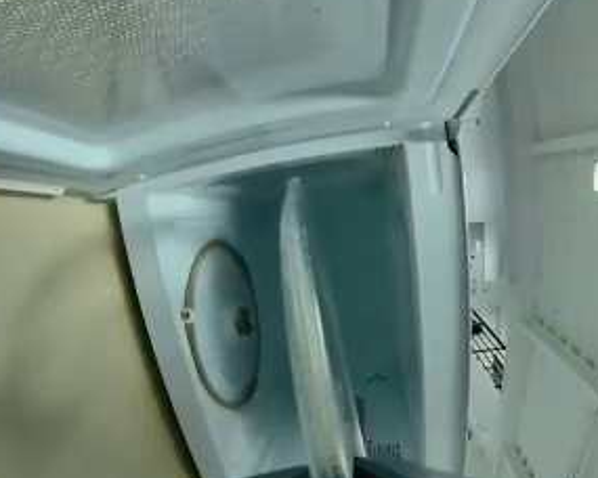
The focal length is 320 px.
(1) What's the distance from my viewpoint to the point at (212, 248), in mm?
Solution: approximately 304 millimeters
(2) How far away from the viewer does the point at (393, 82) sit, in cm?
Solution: approximately 13.4 centimeters
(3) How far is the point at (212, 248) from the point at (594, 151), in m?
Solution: approximately 2.974 meters
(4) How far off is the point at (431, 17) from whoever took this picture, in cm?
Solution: approximately 9.1 centimeters
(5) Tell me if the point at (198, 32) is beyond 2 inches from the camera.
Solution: yes
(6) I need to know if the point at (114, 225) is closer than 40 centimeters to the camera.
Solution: yes
